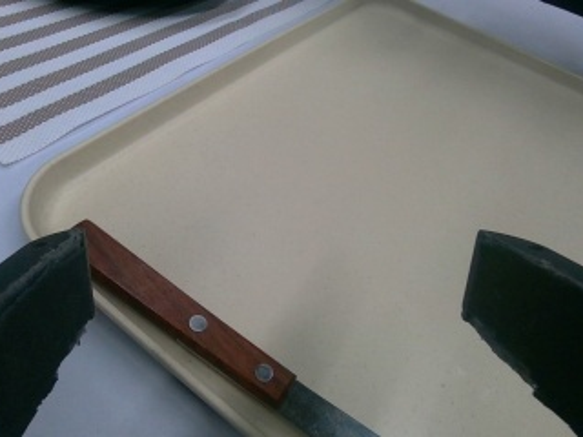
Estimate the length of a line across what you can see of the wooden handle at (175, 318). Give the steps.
Actual size ≈ 1.4 cm
Opposite edges: (166, 331), (190, 299)
Size in the image = sqrt((190 - 166)^2 + (331 - 299)^2) = 40 px
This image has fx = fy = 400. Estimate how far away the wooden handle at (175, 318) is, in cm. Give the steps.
Distance = focal length * actual size / size in the image = 400 * 1.4 / 40 = 14.0 cm
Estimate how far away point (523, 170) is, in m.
0.247
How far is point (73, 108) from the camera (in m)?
0.210
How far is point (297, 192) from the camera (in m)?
0.199
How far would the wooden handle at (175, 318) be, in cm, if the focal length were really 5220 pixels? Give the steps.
Distance = focal length * actual size / size in the image = 5220 * 1.4 / 40 = 182.7 cm
